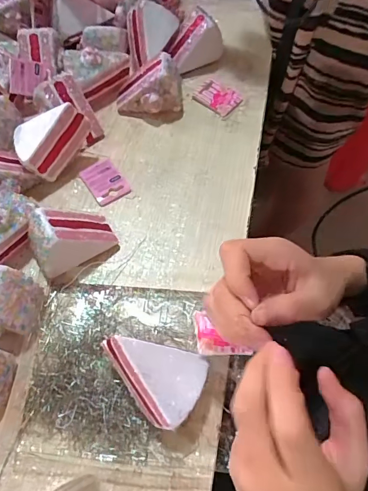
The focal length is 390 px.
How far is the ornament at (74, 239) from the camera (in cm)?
41.2
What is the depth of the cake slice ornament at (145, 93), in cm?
51.2
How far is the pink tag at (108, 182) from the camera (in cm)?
48.2
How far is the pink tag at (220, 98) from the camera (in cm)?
54.1
